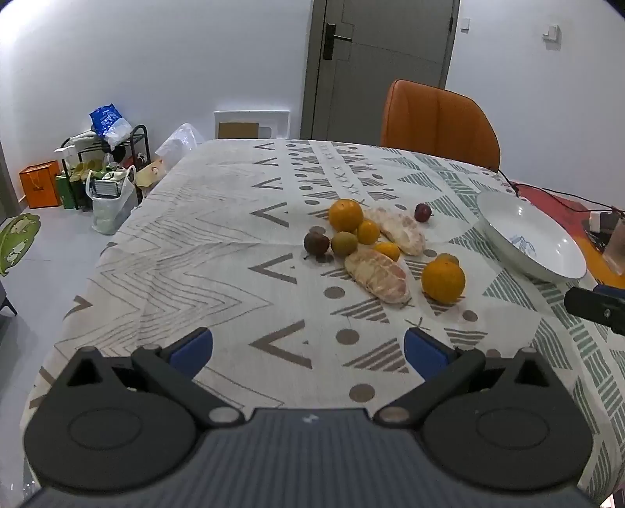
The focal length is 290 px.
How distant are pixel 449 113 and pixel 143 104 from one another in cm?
172.5

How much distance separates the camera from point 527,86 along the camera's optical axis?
845mm

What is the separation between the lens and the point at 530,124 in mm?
893

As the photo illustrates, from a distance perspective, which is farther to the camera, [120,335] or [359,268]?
[359,268]

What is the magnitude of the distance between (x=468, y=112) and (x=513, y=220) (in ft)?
2.080

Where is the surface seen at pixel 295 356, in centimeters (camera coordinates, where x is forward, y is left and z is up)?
(20.5, 1.0, -7.0)

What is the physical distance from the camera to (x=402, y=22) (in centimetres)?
124.3

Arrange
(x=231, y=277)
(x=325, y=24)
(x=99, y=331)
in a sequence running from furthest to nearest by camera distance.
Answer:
(x=325, y=24)
(x=231, y=277)
(x=99, y=331)

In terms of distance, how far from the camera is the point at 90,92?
1274mm

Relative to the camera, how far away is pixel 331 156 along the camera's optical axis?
51.0cm

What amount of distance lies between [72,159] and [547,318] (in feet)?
7.634

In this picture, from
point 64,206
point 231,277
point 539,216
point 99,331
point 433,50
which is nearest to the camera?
point 99,331

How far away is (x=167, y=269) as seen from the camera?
257 millimetres

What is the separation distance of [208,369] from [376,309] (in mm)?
147

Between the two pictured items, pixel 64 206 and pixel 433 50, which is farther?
pixel 64 206

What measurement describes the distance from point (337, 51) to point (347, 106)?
0.366m

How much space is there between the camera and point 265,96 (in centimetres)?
153.4

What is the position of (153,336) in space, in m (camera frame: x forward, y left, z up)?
(0.198, 0.122, -0.059)

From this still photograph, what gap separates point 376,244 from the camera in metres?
0.320

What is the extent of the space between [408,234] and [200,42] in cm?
172.4

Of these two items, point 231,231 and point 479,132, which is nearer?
point 231,231

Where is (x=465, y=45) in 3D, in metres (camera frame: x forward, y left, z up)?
(1.198, -0.938, 1.295)

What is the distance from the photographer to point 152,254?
27.0 cm
